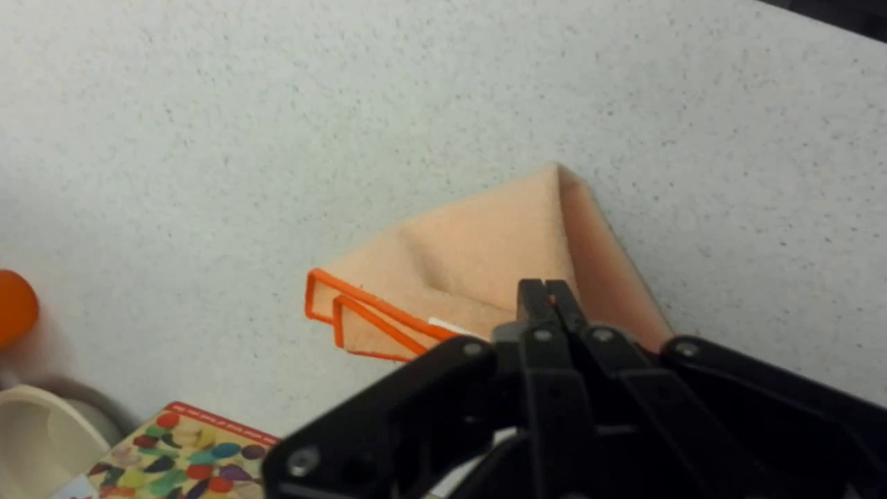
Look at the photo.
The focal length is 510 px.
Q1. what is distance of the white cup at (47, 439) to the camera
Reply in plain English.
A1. Roughly 17.9 inches.

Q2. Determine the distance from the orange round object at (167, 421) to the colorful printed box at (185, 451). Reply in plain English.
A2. 1.5 inches

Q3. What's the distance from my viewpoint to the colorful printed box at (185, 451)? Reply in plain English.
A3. The camera is 14.1 inches from the colorful printed box at (185, 451).

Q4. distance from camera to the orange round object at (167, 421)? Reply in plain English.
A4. 15.1 inches.

